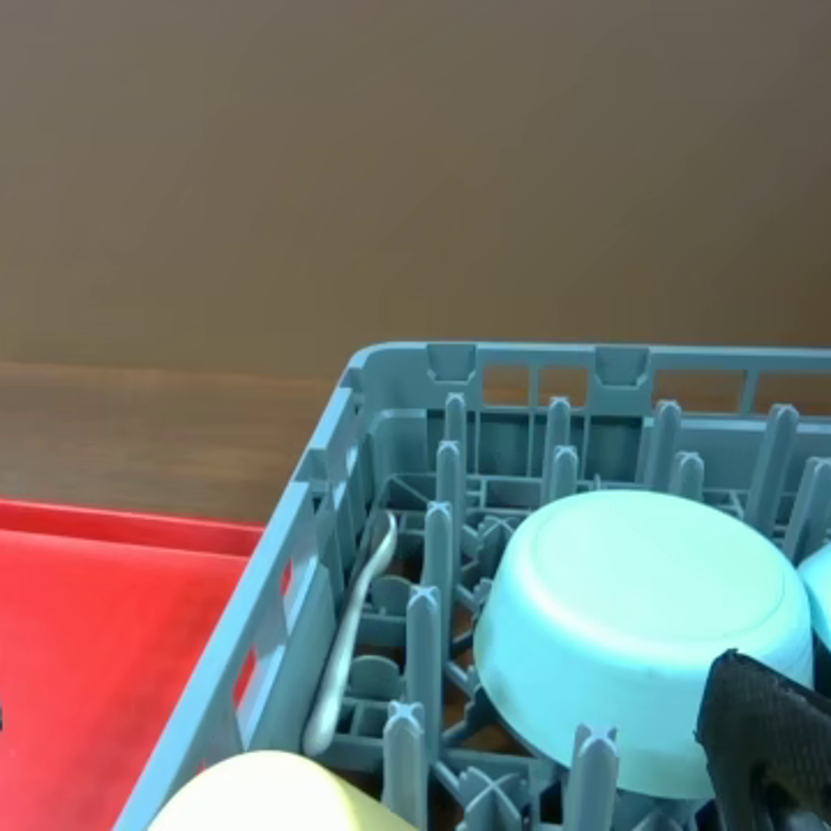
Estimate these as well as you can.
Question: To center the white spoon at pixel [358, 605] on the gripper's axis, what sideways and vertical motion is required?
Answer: 0.4 cm to the right, 15.7 cm down

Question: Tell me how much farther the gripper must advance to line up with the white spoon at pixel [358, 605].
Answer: ~21.0 cm

